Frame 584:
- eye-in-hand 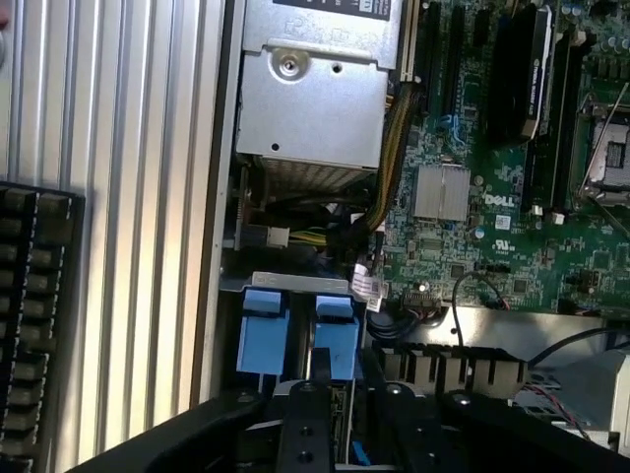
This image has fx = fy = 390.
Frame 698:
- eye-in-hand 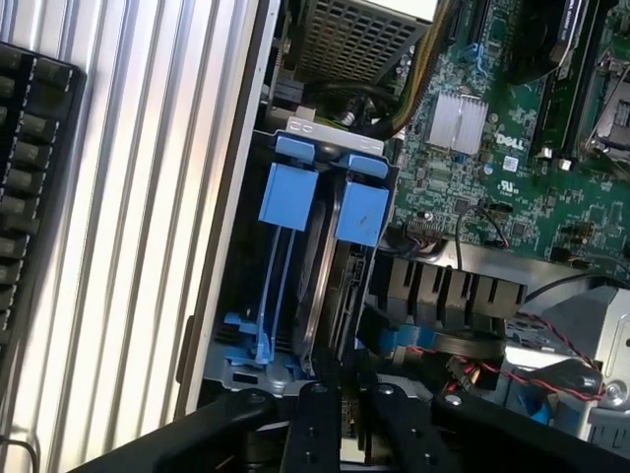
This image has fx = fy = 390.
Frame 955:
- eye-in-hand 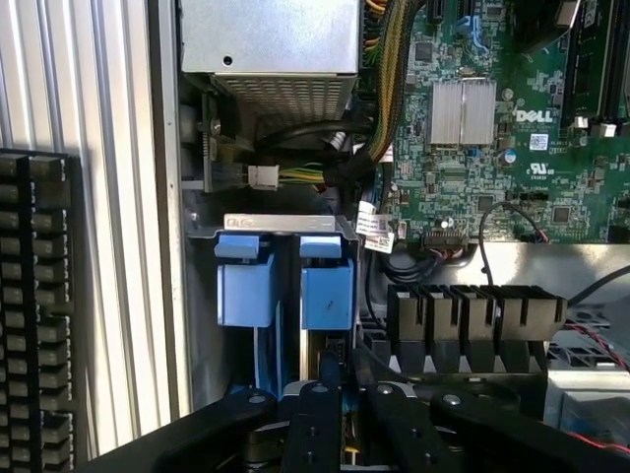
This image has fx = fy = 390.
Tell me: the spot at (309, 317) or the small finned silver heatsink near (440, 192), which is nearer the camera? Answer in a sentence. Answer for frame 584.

The spot at (309, 317) is closer to the camera.

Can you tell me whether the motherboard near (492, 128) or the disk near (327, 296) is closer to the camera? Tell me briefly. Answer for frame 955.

Looks like the disk.

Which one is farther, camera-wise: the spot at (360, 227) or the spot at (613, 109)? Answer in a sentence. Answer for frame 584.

The spot at (613, 109) is further away.

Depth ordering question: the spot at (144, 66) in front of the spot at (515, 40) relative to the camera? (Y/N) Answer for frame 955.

N

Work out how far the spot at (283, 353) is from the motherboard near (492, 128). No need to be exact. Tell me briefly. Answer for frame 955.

210 millimetres

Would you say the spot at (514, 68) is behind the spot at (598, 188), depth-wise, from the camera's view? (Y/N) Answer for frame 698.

N

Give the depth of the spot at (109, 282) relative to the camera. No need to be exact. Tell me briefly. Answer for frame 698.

Roughly 318 millimetres.

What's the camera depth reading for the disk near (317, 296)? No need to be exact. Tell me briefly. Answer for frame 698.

Roughly 184 millimetres.

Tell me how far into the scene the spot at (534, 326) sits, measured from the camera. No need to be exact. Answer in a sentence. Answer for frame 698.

I'd estimate 335 millimetres.

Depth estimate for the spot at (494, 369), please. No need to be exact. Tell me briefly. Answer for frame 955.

Estimated at 226 millimetres.

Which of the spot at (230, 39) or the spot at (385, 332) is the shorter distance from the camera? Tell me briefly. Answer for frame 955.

Should be the spot at (230, 39).

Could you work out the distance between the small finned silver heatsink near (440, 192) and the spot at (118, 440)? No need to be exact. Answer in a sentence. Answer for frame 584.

They're about 351 millimetres apart.

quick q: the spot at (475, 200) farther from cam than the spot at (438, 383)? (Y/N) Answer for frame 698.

Y

